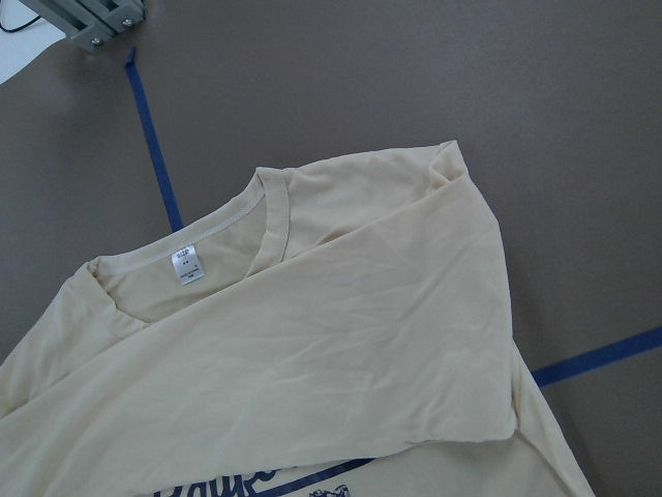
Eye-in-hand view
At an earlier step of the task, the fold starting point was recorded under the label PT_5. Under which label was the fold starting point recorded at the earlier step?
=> The fold starting point was recorded under the label PT_5.
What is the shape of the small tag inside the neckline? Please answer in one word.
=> Rectangular
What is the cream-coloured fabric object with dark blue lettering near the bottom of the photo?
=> It is a partly folded shirt.
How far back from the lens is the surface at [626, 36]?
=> I'd say 11.7 in.
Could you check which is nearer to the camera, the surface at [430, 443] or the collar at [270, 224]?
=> The surface at [430, 443], by the look of it.
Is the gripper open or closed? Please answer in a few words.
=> It cannot be determined.
